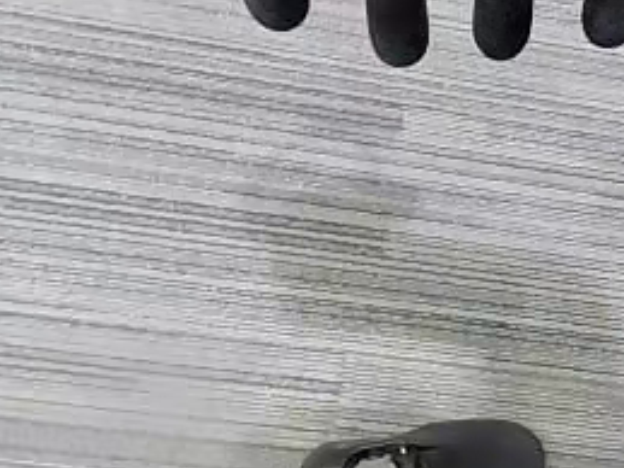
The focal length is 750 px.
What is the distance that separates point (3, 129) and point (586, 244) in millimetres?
455

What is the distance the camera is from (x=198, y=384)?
1.922 ft

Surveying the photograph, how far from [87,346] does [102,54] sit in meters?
0.223

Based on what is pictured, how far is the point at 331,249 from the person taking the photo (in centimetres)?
59.5

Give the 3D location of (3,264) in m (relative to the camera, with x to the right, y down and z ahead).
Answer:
(-0.216, 0.020, 0.611)

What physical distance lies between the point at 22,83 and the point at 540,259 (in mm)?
421

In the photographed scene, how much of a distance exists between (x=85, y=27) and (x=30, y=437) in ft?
1.007

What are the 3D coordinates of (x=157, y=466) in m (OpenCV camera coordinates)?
(-0.103, 0.163, 0.579)

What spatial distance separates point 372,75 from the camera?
619 millimetres

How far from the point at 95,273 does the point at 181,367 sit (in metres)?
0.095

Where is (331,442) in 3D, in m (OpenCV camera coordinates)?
(0.016, 0.151, 0.568)

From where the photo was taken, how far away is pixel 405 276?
586 mm

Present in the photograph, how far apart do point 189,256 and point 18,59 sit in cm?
20.3

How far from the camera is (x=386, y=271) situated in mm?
588

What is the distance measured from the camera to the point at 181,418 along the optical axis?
0.583m

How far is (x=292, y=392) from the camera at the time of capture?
1.899 feet

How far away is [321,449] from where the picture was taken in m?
0.564

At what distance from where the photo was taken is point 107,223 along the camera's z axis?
0.610m
